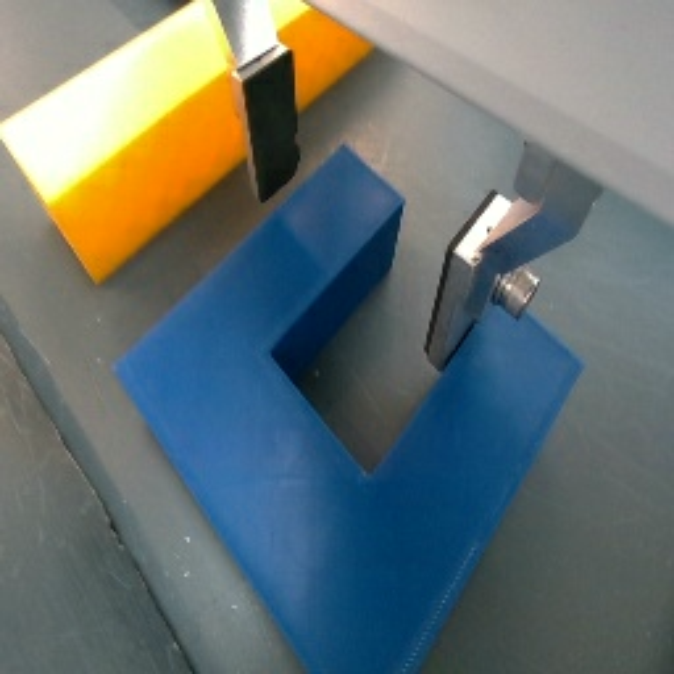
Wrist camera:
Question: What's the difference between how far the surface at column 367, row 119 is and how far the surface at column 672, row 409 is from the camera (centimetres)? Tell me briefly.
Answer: 5.5 cm.

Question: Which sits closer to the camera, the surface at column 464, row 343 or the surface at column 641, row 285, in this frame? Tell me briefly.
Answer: It's the surface at column 464, row 343.

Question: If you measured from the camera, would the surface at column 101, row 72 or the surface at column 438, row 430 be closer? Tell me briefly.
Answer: The surface at column 438, row 430, it seems.

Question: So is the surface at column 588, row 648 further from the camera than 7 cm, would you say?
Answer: yes

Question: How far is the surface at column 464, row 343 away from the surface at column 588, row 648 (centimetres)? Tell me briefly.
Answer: Approximately 7.7 cm.

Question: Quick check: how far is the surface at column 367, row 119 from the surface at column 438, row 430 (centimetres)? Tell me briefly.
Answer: Looks like 13.6 cm.

